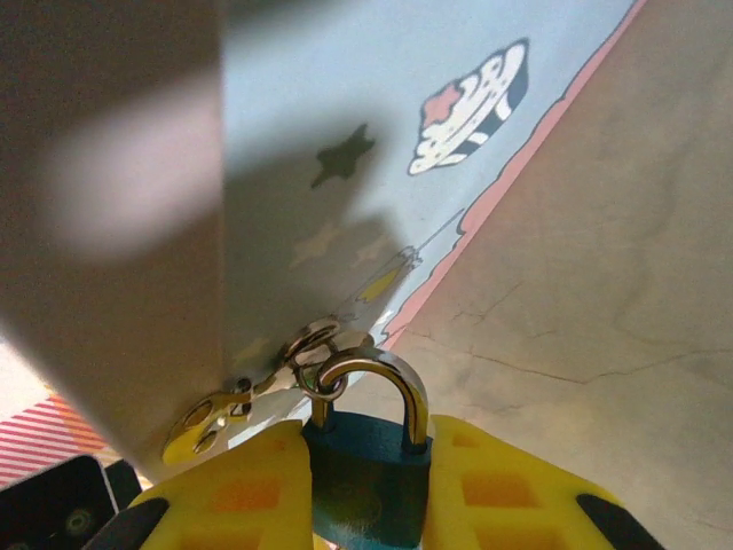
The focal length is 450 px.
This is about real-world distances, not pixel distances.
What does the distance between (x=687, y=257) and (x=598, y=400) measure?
37 mm

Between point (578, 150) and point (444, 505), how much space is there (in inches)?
2.27

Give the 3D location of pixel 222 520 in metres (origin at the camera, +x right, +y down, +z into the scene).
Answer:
(-0.019, 0.033, 0.060)

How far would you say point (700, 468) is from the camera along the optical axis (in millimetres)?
79

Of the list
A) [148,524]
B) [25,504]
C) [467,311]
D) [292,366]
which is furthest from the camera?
[25,504]

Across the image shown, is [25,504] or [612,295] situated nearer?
[612,295]

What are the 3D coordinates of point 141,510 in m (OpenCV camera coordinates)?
(-0.030, 0.032, 0.061)

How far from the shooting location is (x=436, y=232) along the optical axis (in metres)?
0.086

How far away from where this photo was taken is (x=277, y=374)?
0.086 m

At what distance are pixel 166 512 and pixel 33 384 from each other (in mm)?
624

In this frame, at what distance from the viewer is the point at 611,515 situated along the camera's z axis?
6.0cm

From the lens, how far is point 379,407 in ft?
0.576

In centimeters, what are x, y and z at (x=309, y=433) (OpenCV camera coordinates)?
(-1.0, 2.9, 8.4)

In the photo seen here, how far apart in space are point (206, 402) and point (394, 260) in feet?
0.136

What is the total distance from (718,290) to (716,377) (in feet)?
0.051

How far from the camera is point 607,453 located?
0.095 meters

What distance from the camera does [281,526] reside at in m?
0.059

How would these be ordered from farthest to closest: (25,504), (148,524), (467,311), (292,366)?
(25,504)
(467,311)
(292,366)
(148,524)

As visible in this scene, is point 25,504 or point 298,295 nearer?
point 298,295

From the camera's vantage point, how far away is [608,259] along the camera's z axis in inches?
2.97

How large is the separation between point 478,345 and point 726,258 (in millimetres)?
59

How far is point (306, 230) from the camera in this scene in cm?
6.0
